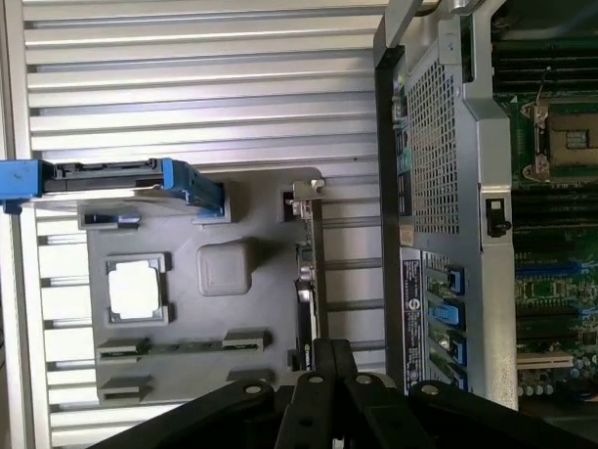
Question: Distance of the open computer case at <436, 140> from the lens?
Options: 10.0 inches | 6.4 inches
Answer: 10.0 inches

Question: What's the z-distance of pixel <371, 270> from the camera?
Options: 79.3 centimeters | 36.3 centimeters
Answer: 36.3 centimeters

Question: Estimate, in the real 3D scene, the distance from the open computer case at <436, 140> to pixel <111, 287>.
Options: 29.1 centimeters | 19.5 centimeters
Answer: 29.1 centimeters

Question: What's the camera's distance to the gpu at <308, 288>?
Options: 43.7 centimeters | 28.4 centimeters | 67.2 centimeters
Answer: 28.4 centimeters

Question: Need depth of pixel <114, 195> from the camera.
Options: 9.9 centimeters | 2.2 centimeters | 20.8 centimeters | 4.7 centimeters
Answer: 20.8 centimeters

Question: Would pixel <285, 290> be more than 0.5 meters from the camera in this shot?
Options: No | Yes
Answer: No

